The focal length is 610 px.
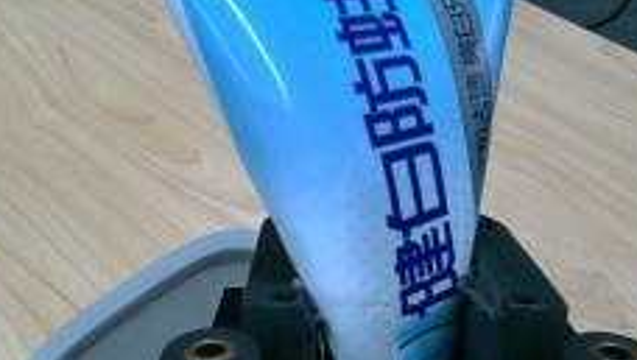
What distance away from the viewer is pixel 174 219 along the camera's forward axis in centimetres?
29.8

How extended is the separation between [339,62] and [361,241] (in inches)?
0.92

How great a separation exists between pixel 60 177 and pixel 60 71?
8.6 cm

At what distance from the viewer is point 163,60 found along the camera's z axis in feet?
1.233

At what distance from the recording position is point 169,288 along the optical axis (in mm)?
148

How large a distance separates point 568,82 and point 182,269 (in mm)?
284

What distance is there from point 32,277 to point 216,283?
0.543 feet

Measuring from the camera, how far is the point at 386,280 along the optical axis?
81 mm

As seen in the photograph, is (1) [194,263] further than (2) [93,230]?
No

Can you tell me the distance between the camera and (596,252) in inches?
10.96

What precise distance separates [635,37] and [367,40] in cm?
158.1

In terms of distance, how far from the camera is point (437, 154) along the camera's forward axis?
0.271 feet

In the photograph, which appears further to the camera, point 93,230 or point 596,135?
point 596,135

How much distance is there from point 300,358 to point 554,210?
0.248 m

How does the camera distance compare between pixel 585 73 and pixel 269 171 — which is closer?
pixel 269 171

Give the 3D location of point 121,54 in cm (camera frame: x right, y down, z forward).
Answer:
(-12.0, -7.6, 38.1)

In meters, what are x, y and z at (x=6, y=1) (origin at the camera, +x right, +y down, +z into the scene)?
(-0.207, -0.118, 0.419)

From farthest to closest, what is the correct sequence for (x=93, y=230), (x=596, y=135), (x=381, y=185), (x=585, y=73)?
(x=585, y=73)
(x=596, y=135)
(x=93, y=230)
(x=381, y=185)

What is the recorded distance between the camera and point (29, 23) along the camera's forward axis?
402mm

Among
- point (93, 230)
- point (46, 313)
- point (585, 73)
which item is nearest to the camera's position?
point (46, 313)

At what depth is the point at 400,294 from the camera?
0.081m

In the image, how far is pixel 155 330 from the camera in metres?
0.147

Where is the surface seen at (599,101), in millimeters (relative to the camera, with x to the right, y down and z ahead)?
(158, -44, 344)
